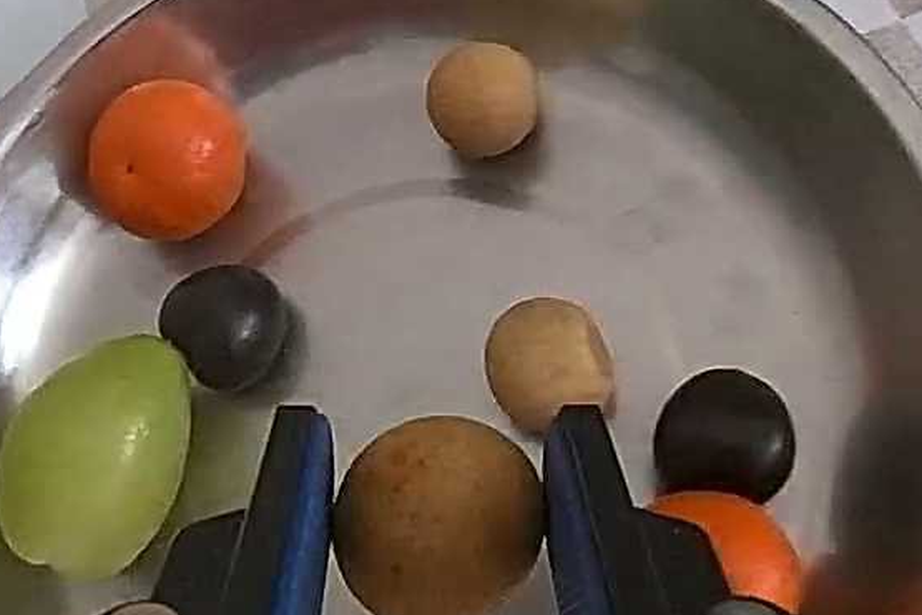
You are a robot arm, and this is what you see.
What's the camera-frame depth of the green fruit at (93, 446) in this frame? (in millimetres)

187 mm

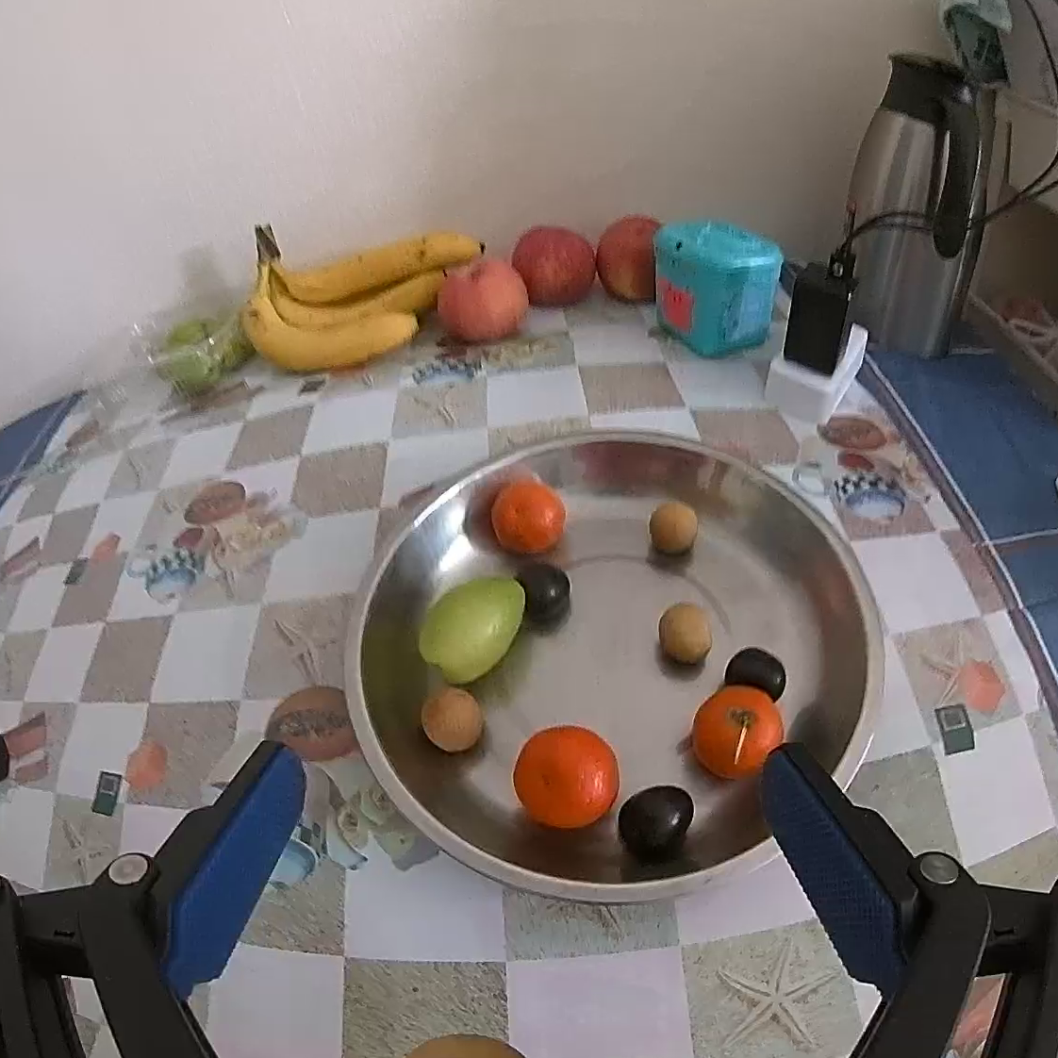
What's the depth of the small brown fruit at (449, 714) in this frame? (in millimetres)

232 mm

